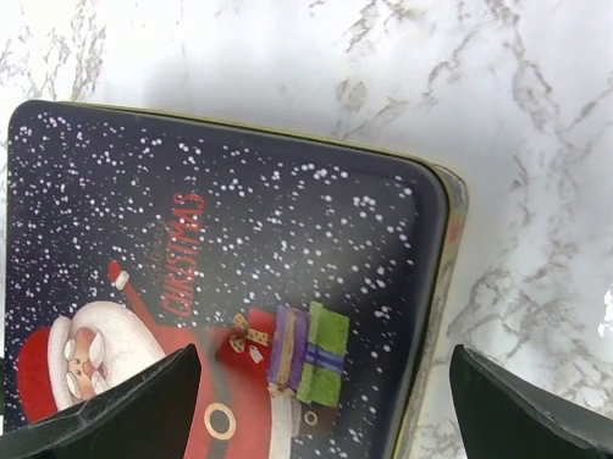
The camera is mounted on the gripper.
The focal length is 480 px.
Which one's nearer to the gripper jaws — the Santa lid or the tin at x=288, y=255? the tin
